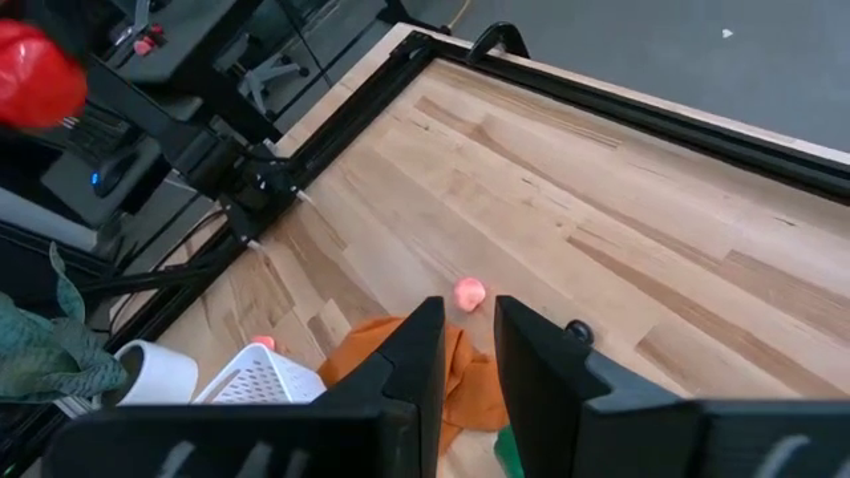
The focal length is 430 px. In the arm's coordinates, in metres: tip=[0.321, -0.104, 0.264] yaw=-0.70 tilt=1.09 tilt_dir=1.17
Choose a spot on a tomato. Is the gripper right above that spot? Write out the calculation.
Tomato: pixel (33, 72)
Going straight down, the gripper lands at: (637, 474)
Error right in the picture ≈ -0.218 m
Error up in the picture ≈ 0.161 m
Picture right, in the arm's axes = (cos(yaw), sin(yaw)) = (cos(-0.70), sin(-0.70)) = (0.765, -0.644)
Picture up, in the arm's axes = (-sin(yaw), cos(yaw)) = (0.644, 0.765)
Move = error right × picture right + error up × picture up = -0.218 × (0.765, -0.644) + 0.161 × (0.644, 0.765) = (-0.063, 0.264) m
Target = tip + move = (0.321, -0.104) + (-0.063, 0.264) = (0.258, 0.160) m
Length of the move = √((-0.063)² + 0.264²) = 0.271 m
Lined up (within 0.02 m)? 0.271 ≥ 0.02, so no
